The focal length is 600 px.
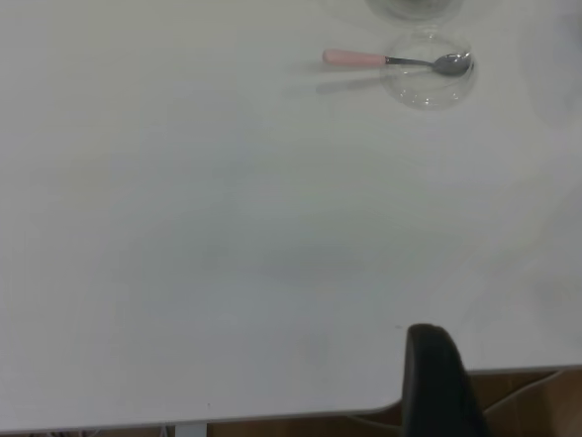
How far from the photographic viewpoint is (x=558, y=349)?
45.6 centimetres

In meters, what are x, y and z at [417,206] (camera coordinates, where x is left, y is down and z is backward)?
(-0.107, -0.010, -0.512)

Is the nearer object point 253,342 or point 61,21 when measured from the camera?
point 253,342

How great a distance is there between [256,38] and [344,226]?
0.710ft

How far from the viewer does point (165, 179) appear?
0.53 m

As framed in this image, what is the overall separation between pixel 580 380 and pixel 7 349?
1028 millimetres

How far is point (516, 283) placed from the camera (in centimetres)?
48.0

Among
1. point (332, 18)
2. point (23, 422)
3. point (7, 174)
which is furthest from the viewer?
point (332, 18)

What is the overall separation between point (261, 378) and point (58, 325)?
163 mm

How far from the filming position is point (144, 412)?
1.460 ft

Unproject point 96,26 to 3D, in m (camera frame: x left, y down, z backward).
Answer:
(0.189, -0.187, -0.605)

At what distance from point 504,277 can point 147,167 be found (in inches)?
12.33

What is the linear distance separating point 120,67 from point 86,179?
0.12m

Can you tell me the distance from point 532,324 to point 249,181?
25.6 centimetres

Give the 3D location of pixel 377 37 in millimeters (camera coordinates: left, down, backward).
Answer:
(-84, -176, -591)

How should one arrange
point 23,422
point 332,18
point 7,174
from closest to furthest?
1. point 23,422
2. point 7,174
3. point 332,18

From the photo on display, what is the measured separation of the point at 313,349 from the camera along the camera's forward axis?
0.46 metres

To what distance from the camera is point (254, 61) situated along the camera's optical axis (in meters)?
0.58

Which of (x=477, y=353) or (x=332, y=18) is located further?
(x=332, y=18)

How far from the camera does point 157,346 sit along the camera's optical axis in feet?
1.53

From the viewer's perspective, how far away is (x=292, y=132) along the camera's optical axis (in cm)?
54.7

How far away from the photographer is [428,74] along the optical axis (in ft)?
1.87

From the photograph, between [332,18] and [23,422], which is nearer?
[23,422]
